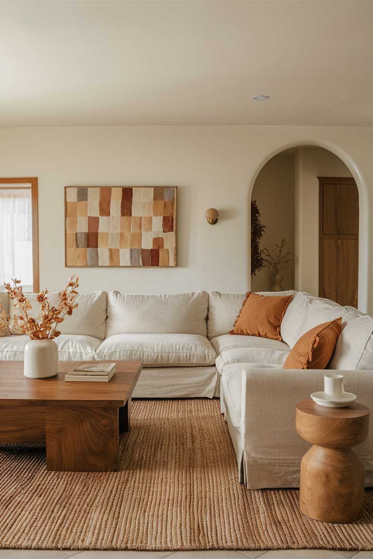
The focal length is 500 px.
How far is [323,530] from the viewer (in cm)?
207

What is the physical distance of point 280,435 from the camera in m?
2.39

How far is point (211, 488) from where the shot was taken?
2.45 m

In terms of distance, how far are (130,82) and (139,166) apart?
1.48 meters

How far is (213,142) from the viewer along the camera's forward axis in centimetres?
552

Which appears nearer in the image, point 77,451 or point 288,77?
point 77,451

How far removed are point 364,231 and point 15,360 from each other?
3905 mm

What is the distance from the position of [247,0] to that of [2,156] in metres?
3.65

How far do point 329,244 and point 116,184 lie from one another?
310cm

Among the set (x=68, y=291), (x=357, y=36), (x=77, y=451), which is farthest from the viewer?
(x=68, y=291)

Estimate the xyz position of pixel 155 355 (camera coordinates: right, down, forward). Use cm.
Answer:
(-24, 59, 390)

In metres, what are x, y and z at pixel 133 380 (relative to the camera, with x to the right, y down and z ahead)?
(-0.32, 0.60, 2.98)

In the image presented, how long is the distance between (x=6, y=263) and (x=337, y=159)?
482 centimetres

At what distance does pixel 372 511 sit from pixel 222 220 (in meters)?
3.75

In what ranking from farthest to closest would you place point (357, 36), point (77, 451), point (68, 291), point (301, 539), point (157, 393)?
1. point (68, 291)
2. point (157, 393)
3. point (357, 36)
4. point (77, 451)
5. point (301, 539)

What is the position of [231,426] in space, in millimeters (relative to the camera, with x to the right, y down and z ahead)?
(260, 840, 2859)

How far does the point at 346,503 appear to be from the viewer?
2107mm

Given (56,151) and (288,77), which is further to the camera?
(56,151)

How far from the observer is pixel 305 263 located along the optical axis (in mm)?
6840

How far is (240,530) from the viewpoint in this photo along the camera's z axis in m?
2.08

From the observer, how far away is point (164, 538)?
2.01m

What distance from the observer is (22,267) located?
22.9 feet

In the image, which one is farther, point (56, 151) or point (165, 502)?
point (56, 151)
